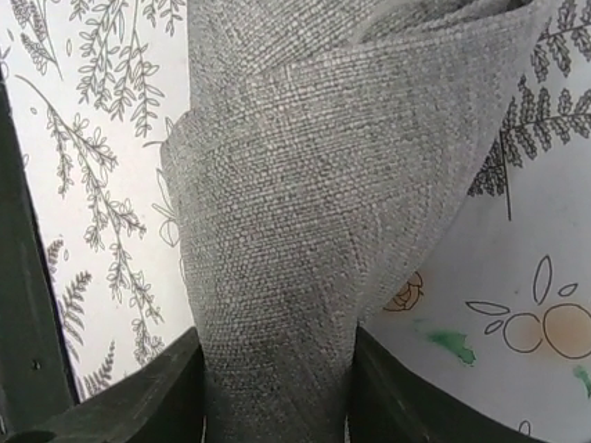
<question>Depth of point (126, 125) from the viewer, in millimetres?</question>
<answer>187 millimetres</answer>
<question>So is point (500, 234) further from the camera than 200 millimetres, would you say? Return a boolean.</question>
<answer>False</answer>
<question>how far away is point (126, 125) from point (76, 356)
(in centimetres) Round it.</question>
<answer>11 centimetres</answer>
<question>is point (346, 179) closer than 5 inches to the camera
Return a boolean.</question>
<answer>True</answer>
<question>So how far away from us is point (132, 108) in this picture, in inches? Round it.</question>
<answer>7 inches</answer>
